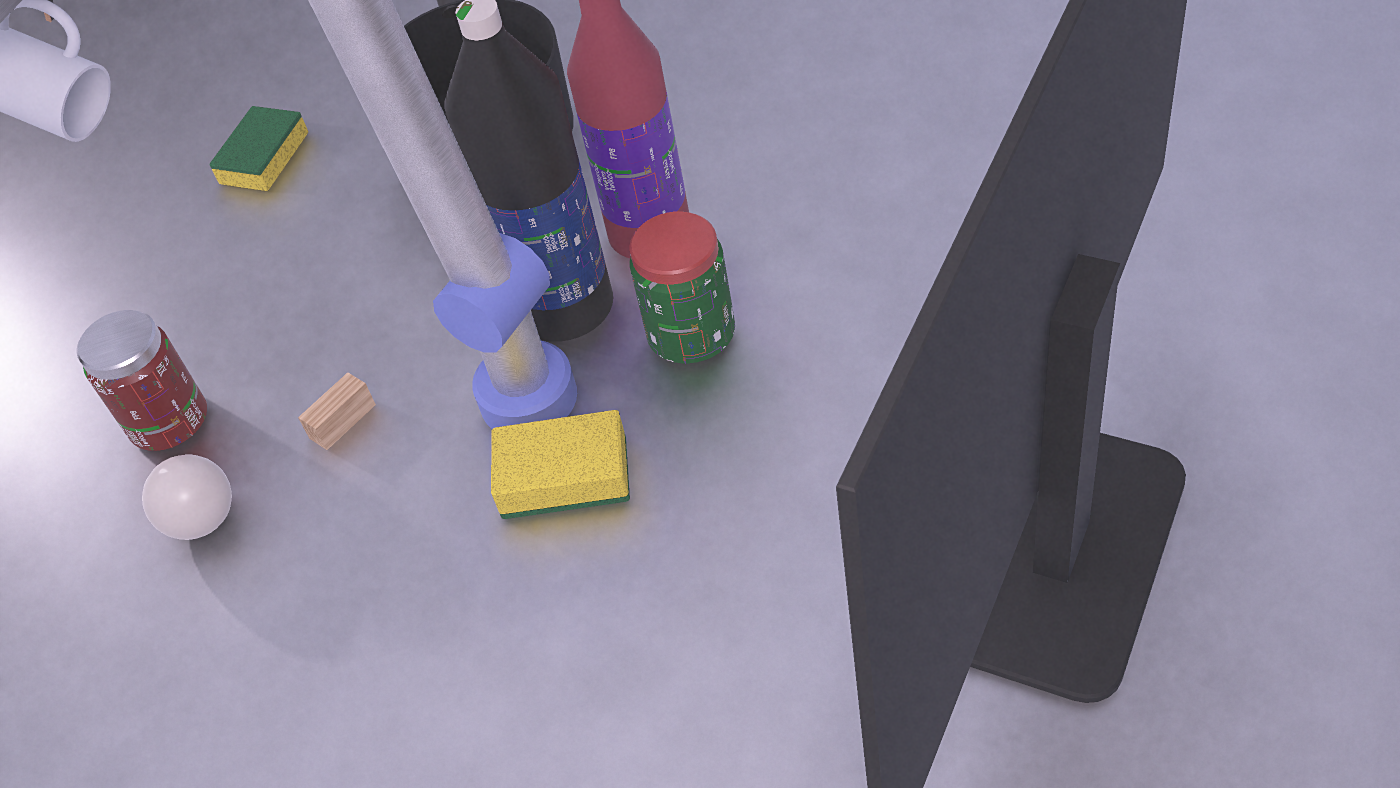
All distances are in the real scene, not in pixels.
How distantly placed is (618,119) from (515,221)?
12.0 cm

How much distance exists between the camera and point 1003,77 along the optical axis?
1429 millimetres

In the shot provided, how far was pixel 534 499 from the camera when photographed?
116.3cm

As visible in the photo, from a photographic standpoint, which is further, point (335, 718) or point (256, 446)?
point (256, 446)

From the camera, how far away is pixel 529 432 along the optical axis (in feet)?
3.892

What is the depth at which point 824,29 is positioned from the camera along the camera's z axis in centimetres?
150.9

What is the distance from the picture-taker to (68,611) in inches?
46.44

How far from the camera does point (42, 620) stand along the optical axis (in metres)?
1.177

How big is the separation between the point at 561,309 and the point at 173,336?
36.8 centimetres

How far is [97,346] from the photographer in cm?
120.4

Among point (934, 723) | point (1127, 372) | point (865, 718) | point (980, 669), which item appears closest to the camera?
point (865, 718)

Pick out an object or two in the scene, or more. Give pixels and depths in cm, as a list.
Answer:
- jar [682,287]: 118.3 cm
- bottle [528,167]: 114.1 cm

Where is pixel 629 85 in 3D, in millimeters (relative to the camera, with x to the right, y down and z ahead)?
(-55, -242, 1194)

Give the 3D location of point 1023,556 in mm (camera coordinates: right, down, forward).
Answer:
(232, 116, 1087)

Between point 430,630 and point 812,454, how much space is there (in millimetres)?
319

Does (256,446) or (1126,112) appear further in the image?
(256,446)

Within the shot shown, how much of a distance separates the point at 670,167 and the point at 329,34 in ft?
1.245

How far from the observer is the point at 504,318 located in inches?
44.19
